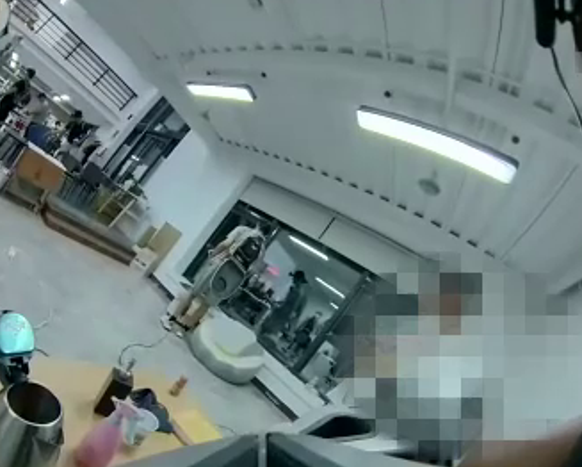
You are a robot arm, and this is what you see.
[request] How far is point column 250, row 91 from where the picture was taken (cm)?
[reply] 283 centimetres
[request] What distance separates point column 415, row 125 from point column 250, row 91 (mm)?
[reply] 1766 millimetres
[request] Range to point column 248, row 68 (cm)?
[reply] 295 centimetres
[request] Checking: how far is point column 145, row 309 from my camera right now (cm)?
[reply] 282 centimetres
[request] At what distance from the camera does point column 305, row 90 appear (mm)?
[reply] 2779 millimetres
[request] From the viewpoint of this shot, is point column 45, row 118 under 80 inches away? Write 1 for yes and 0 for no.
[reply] 0
